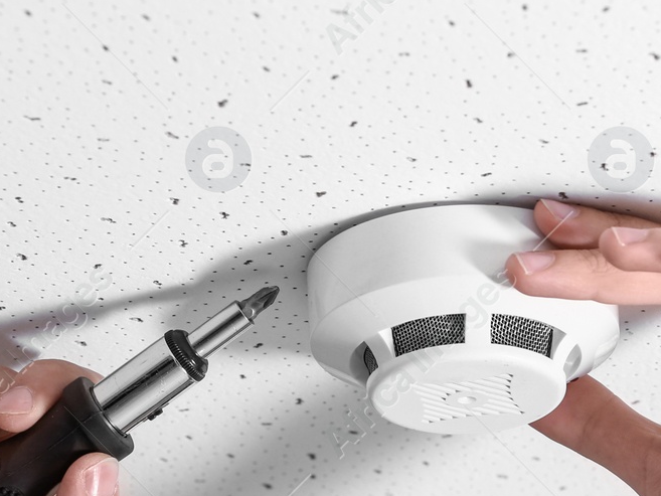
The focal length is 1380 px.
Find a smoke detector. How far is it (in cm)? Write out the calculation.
Pixel: (449, 321)
Edge pixels: (310, 279), (603, 359)
Size in the image = sqrt((603 - 310)**2 + (359 - 279)**2) = 304 px
Real size ~ 10.1 cm
Distance from the camera = focal length * real size / size in the image = 1380 * 10.1 / 304 = 45.8 cm
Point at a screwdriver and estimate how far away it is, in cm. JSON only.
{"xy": [6, 484], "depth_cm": 48.7}
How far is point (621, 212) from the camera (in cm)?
46.6
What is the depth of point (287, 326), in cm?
51.0
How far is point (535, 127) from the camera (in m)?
0.422
